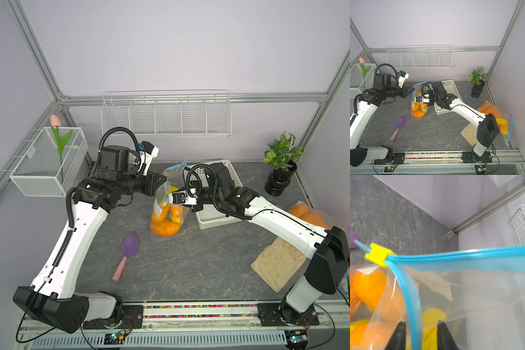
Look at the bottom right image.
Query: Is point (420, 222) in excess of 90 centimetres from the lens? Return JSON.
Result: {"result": false}
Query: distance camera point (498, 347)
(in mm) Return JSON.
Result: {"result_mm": 494}
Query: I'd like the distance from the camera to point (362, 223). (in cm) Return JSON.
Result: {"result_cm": 37.5}
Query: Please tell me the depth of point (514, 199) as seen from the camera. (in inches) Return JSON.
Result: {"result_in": 24.2}
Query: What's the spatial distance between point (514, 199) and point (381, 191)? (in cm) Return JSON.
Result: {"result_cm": 54.0}
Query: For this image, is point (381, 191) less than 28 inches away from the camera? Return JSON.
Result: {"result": true}
